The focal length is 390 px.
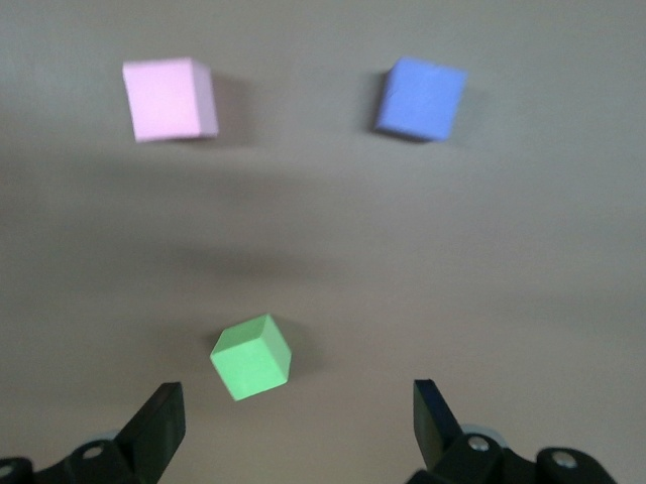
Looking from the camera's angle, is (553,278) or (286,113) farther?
(553,278)

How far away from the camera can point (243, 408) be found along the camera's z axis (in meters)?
0.481

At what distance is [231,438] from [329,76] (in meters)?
0.444

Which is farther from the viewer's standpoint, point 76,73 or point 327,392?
point 327,392

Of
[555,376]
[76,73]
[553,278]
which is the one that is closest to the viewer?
[76,73]

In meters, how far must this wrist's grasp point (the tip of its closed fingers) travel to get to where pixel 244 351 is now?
0.244

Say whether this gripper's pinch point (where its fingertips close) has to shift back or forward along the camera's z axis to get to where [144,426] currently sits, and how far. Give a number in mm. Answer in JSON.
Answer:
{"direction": "back", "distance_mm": 48}

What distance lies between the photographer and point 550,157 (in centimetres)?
40.2

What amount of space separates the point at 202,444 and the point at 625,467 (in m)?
0.537

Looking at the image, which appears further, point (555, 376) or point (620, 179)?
point (555, 376)

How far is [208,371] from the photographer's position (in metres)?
0.468

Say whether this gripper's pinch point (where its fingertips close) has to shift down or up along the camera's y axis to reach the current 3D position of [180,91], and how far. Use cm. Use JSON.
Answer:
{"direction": "up", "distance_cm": 18.9}

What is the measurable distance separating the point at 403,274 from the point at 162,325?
0.284 metres

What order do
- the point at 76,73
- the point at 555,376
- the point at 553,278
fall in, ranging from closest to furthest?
the point at 76,73 → the point at 553,278 → the point at 555,376

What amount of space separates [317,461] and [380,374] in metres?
0.149

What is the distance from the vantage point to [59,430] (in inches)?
19.41

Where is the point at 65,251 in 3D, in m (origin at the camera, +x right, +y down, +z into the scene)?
(-0.292, 0.009, 0.433)

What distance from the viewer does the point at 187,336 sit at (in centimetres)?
45.7

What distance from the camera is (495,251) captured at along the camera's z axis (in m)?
0.426

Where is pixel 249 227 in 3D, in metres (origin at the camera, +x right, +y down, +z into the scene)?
(-0.082, -0.018, 0.425)

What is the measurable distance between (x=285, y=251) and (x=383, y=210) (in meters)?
0.115

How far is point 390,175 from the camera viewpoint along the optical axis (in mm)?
409

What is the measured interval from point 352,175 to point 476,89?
5.90 inches

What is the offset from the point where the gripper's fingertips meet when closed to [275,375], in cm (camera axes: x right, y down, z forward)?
(-4.1, 7.6, 23.6)

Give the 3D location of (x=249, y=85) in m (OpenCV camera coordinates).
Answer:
(-0.076, -0.159, 0.390)

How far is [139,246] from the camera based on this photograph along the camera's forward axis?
431mm

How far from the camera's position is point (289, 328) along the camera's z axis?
453 mm
